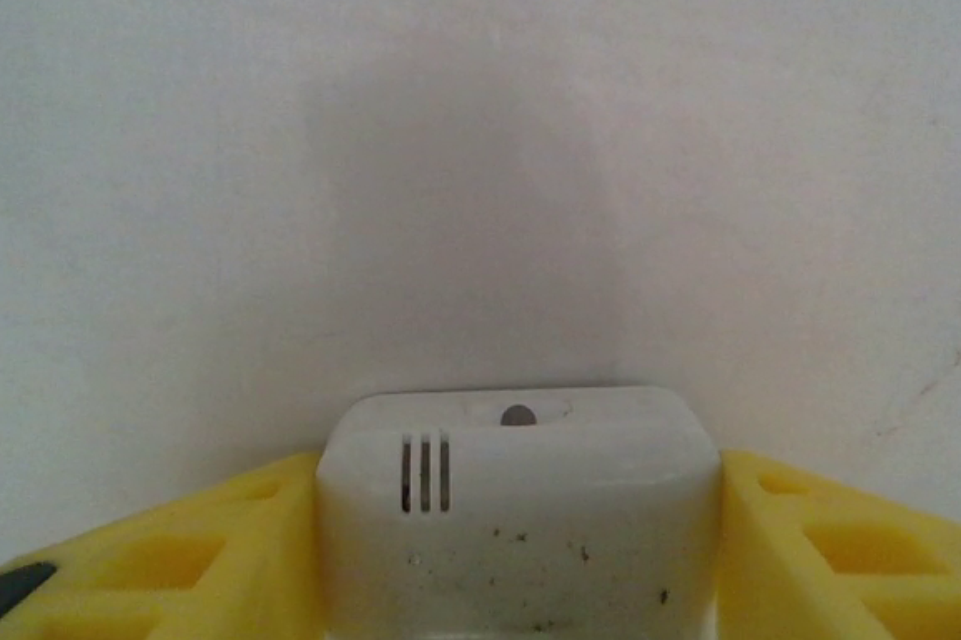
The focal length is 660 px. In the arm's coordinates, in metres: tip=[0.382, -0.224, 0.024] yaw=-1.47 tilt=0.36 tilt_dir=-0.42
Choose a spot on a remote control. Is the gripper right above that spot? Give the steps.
Remote control: pixel (519, 514)
Spot straight below the gripper: (520, 490)
Gap right in the image: about -0.003 m
Gap up in the image: about 0.006 m, ignoring height (the point only appears below the landing spot because of the viewpoint)
Image right, in the arm's axes = (cos(yaw), sin(yaw)) = (cos(-1.47), sin(-1.47)) = (0.101, -0.995)
Image up, in the arm's axes = (-sin(yaw), cos(yaw)) = (0.995, 0.101)
Move = gap right * image right + gap up * image up = -0.003 * (0.101, -0.995) + 0.006 * (0.995, 0.101) = (0.006, 0.004) m
Target = tip + move = (0.382, -0.224) + (0.006, 0.004) = (0.388, -0.220) m
Length of the move = sqrt(0.006^2 + 0.004^2) = 0.007 m
Lined up (within 0.02 m)? 0.007 < 0.02, so yes
